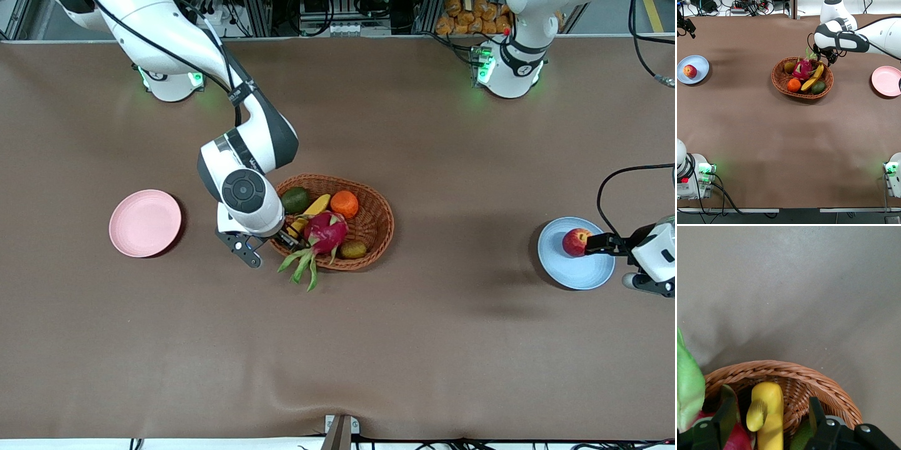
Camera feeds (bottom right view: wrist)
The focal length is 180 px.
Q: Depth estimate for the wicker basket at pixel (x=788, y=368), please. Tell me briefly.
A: The camera is separated from the wicker basket at pixel (x=788, y=368) by 19 centimetres.
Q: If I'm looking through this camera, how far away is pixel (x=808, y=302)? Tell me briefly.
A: Relative to the camera, pixel (x=808, y=302) sits at a depth of 25 centimetres.
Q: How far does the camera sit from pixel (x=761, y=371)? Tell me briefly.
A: From the lens, pixel (x=761, y=371) is about 19 centimetres away.
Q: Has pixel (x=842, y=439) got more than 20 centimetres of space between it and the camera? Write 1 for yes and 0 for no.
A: 0
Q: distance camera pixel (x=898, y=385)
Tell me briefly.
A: Looking through the camera, pixel (x=898, y=385) is about 29 centimetres away.
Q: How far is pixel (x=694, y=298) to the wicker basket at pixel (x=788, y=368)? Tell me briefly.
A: Straight-line distance, pixel (x=694, y=298) to the wicker basket at pixel (x=788, y=368): 15 centimetres.
